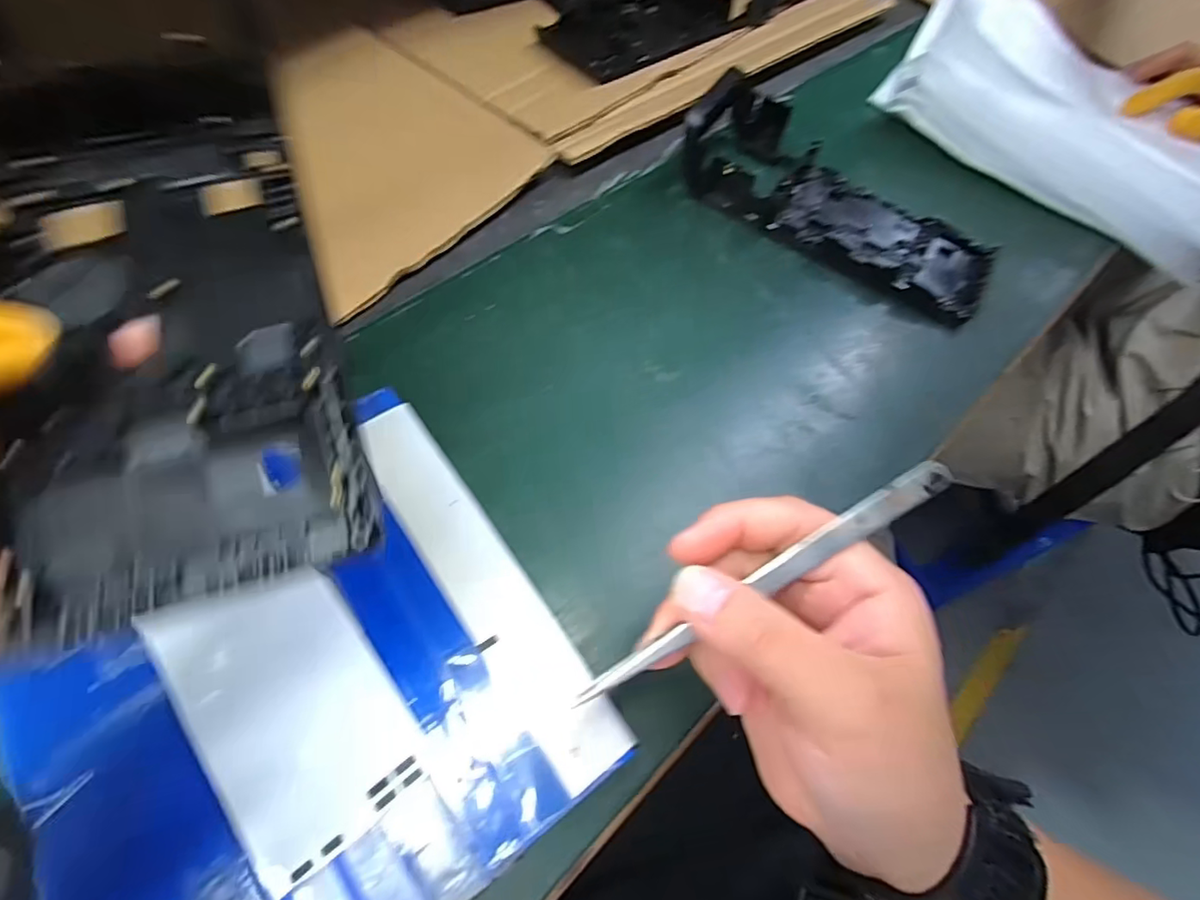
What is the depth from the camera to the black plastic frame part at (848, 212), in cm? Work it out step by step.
Edge pixels: (686, 113), (975, 313)
True size across the line of sight ≈ 22.7 cm
Size in the image = √((975 - 686)² + (313 - 113)²) = 351 px
Focal length ≈ 550 px
Depth = focal length · true size / size in the image = 550 · 22.7 / 351 = 35.6 cm
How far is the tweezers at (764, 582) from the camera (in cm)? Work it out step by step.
Edge pixels: (577, 706), (944, 467)
True size across the line of sight ≈ 13.5 cm
Size in the image = √((944 - 577)² + (706 - 467)²) = 438 px
Depth = focal length · true size / size in the image = 550 · 13.5 / 438 = 17.0 cm
